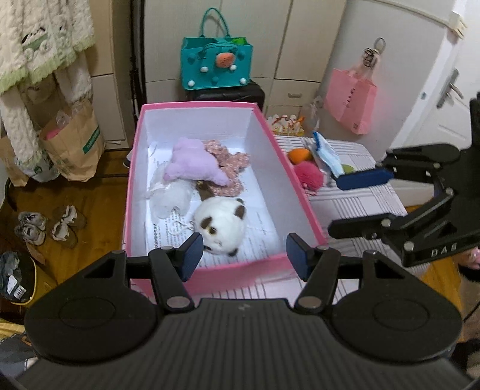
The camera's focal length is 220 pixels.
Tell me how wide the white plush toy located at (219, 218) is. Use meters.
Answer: 0.06 metres
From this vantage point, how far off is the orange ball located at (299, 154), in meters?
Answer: 0.44 metres.
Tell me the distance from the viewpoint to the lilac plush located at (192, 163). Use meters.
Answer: About 0.33 metres.
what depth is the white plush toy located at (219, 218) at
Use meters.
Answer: Depth: 0.26 metres.
